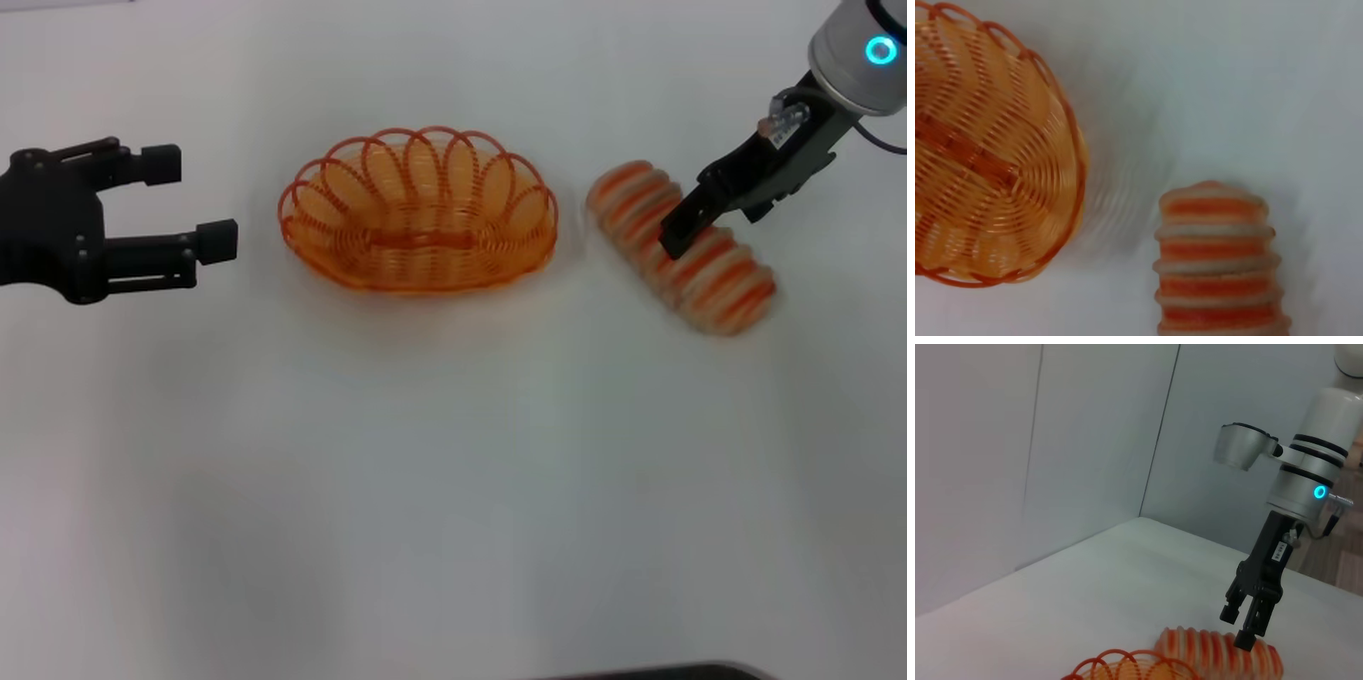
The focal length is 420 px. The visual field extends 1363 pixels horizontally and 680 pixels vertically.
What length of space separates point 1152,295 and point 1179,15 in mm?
164

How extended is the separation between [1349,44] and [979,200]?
22.4cm

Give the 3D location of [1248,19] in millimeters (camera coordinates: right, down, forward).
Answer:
(61, -88, 250)

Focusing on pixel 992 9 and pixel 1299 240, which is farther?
pixel 992 9

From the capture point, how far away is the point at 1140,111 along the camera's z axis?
0.249 meters

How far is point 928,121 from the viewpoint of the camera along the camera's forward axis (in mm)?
247

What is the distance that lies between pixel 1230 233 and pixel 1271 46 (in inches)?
4.51

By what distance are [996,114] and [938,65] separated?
0.046 m

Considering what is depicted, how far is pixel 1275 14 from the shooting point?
0.248 metres

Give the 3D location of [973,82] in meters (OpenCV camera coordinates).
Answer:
(-0.097, -0.050, 0.245)

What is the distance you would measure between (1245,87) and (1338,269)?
0.358ft

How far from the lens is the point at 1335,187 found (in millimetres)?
226

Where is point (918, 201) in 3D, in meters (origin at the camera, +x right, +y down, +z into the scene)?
(-0.126, 0.018, 0.240)

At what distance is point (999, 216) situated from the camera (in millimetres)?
235

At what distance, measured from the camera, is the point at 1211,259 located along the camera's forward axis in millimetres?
194

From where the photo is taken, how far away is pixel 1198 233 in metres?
0.203

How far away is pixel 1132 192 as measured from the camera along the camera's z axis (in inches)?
9.51

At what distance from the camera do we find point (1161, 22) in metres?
0.257

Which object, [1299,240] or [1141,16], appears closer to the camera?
[1299,240]

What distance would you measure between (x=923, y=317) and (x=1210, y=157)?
0.621 ft
